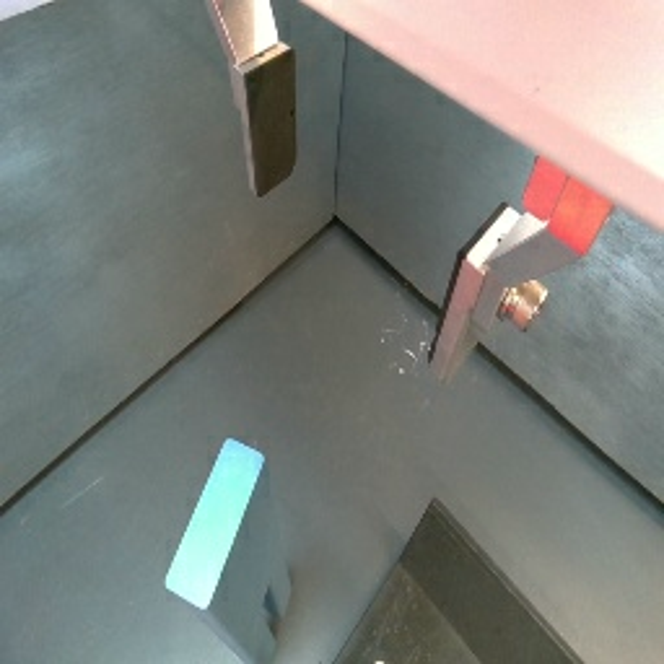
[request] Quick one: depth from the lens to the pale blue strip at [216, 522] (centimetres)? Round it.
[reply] 13 centimetres
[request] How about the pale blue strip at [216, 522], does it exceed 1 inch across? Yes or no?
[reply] No
